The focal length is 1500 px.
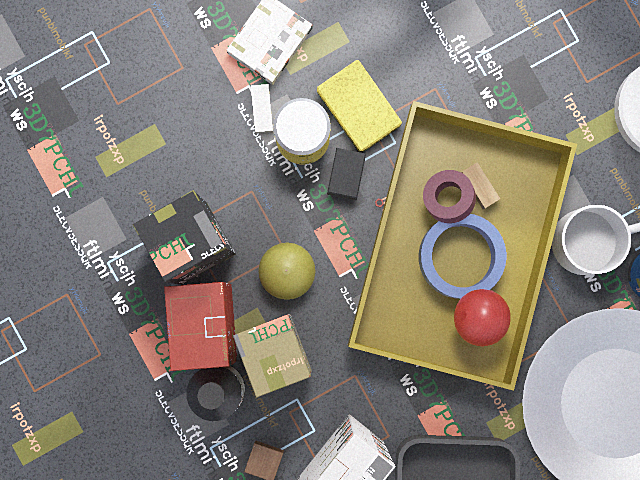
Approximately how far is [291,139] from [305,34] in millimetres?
169

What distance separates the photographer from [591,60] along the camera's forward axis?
6.078ft

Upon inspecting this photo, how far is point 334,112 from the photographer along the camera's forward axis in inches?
71.67

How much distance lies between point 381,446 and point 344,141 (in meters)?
0.387

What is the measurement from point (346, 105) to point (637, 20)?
377 mm

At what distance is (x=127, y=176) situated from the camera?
1846mm

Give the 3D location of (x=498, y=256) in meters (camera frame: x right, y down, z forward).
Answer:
(0.213, 0.020, 1.791)

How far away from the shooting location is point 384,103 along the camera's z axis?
1.820 meters

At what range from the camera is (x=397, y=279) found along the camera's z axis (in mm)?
1838

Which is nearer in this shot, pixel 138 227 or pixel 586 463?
pixel 138 227

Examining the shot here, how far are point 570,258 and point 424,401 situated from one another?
0.252m

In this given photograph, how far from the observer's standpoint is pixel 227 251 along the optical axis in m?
1.709

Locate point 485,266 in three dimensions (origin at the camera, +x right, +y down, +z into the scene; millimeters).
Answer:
(203, 32, 1838)

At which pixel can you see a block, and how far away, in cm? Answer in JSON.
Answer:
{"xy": [481, 186], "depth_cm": 181.5}

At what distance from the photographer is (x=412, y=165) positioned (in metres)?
1.844

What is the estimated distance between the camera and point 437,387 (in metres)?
1.835

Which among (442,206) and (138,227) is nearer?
(138,227)
